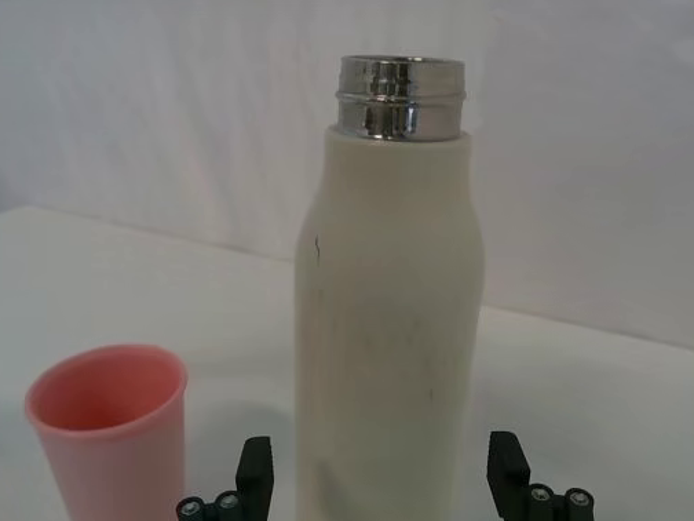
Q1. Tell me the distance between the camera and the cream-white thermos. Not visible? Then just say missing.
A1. About 17.0 centimetres.

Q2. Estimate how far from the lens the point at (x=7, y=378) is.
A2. About 38.8 centimetres.

